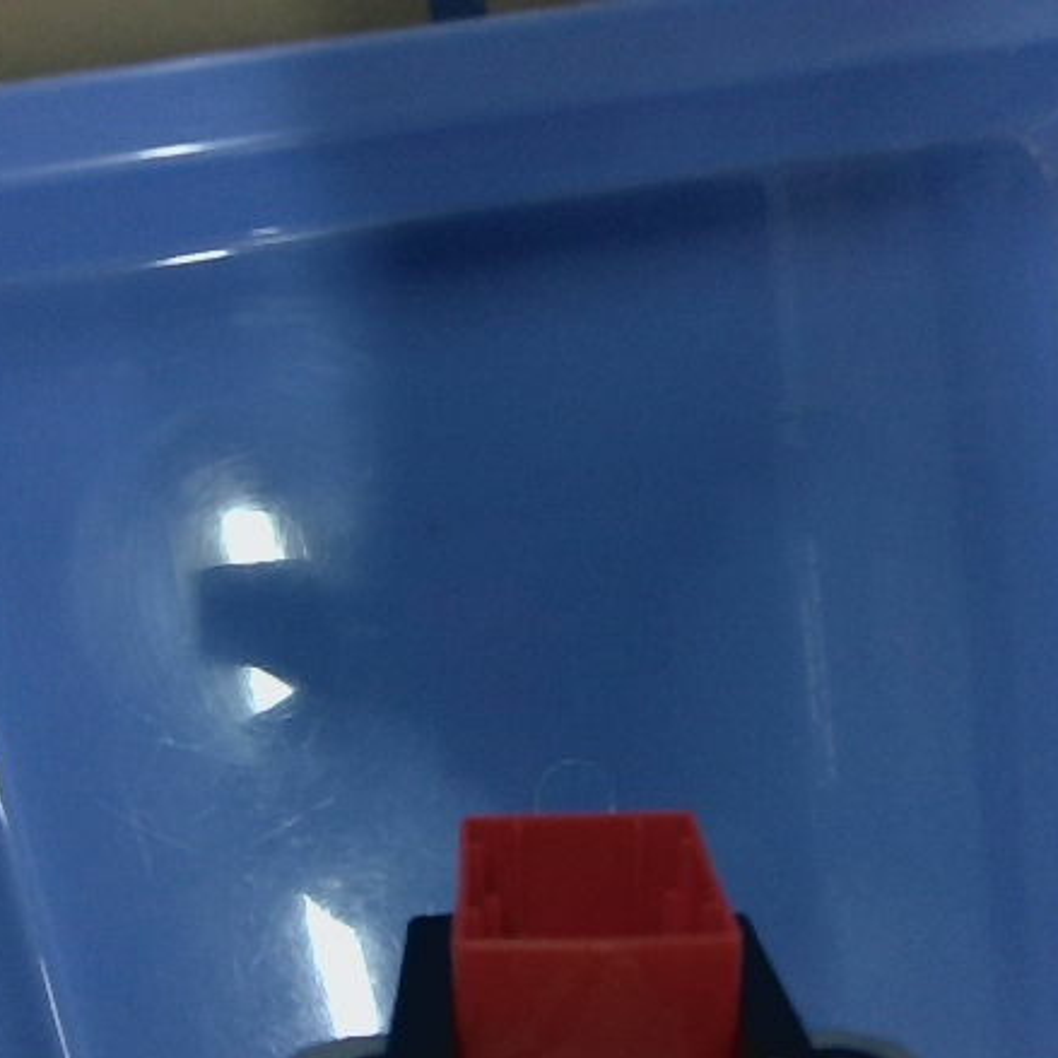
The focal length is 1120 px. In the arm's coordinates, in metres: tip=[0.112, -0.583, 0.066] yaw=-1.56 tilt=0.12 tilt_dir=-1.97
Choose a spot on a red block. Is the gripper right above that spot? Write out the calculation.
Red block: at (598, 977)
Spot straight below the gripper: (515, 810)
Gap right in the image ≈ -0.004 m
Gap up in the image ≈ 0.019 m, after correcting for the viewing angle (in raw pixels, the point is below the landing spot)
Image right, in the arm's axes = (cos(yaw), sin(yaw)) = (cos(-1.56), sin(-1.56)) = (0.011, -1.000)
Image up, in the arm's axes = (-sin(yaw), cos(yaw)) = (1.000, 0.011)
Move = gap right × image right + gap up × image up = -0.004 × (0.011, -1.000) + 0.019 × (1.000, 0.011) = (0.019, 0.004) m
Target = tip + move = (0.112, -0.583) + (0.019, 0.004) = (0.131, -0.579) m
Distance to move = √(0.019² + 0.004²) = 0.019 m
Lined up (within 0.02 m)? 0.019 < 0.02, so yes
